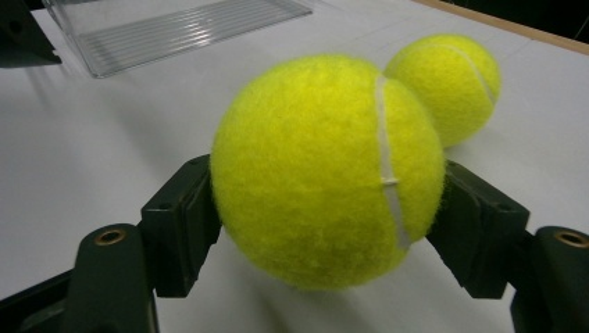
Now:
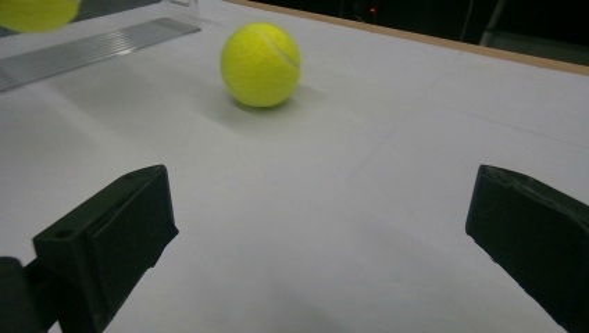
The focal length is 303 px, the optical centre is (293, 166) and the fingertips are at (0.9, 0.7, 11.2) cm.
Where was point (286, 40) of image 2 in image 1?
[494, 68]
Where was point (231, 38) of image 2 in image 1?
[410, 53]
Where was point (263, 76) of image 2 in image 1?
[454, 117]
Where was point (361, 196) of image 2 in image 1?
out of view
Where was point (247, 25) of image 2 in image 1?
[439, 39]
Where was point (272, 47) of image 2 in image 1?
[478, 79]
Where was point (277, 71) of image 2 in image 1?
[475, 113]
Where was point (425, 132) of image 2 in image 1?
out of view
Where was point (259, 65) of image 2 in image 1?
[454, 103]
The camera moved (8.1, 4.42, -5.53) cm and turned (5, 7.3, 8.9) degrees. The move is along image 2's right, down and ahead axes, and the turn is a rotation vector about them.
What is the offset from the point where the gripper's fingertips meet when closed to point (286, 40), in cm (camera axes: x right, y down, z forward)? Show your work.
Same point in image 1: (494, 68)
Lens distortion: small
Without the rotation = (494, 68) rotated by (-5, -7.3, -8.9) degrees = (425, 78)
Disparity in x = 425 - 286 = 139 px
Pixels from centre = 425 - 293 = 132 px
Depth = (focal length * move right - pixels from centre * move ahead) / disparity = (303 * 8.1 - 132 * (-5.53)) / 139 = (2454.3 - (-729.96)) / 139 = 3184.26 / 139 = 22.9 cm
Right of the camera = (x - centre x) * depth / focal length = (286 - 293) * 22.9 / 303 = -0.5 cm
Down from the camera = (y - centre y) * depth / focal length = (40 - 166) * 22.9 / 303 = -9.5 cm
From the fingertips = (right, down, depth) - fingertips = (-0.5, -9.5, 22.9) - (0.9, 0.7, 11.2) = (-1.4, -10.2, 11.7) cm
Between the fingers? no
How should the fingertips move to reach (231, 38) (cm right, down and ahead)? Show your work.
Same point in image 1: (410, 53)
Lens distortion: small
Without the rotation = (410, 53) rotated by (-5, -7.3, -8.9) degrees = (350, 73)
Disparity in x = 350 - 231 = 119 px
Pixels from centre = 350 - 293 = 57 px
Depth = (focal length * move right - pixels from centre * move ahead) / disparity = (303 * 8.1 - 57 * (-5.53)) / 119 = (2454.3 - (-315.21)) / 119 = 2769.51 / 119 = 23.3 cm
Right of the camera = (x - centre x) * depth / focal length = (231 - 293) * 23.3 / 303 = -4.8 cm
Down from the camera = (y - centre y) * depth / focal length = (38 - 166) * 23.3 / 303 = -9.8 cm
From the fingertips = (right, down, depth) - fingertips = (-4.8, -9.8, 23.3) - (0.9, 0.7, 11.2) = (-5.7, -10.5, 12.1) cm
Between the fingers? no
